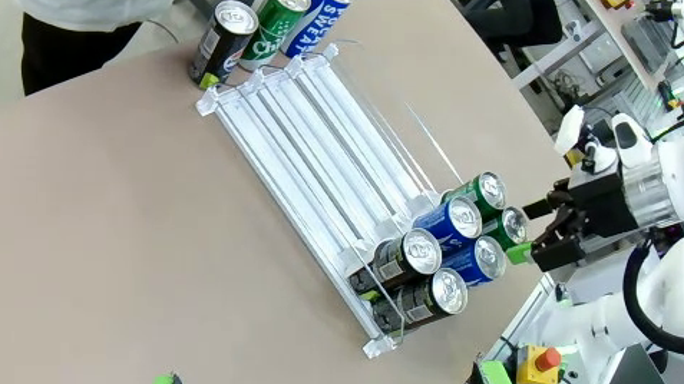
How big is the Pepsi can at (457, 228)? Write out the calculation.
Actual size ~ 5.6 cm
Edge pixels: (436, 207), (471, 242)
Size in the image = sqrt((471 - 436)**2 + (242 - 207)**2) = 49 px
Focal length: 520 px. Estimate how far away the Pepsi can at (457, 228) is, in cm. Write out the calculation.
Depth = focal length * actual size / size in the image = 520 * 5.6 / 49 = 59.4 cm
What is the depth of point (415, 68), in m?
0.858
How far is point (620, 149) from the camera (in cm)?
47.7
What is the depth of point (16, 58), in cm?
142.1
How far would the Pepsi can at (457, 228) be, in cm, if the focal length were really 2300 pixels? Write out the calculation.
Depth = focal length * actual size / size in the image = 2300 * 5.6 / 49 = 262.9 cm
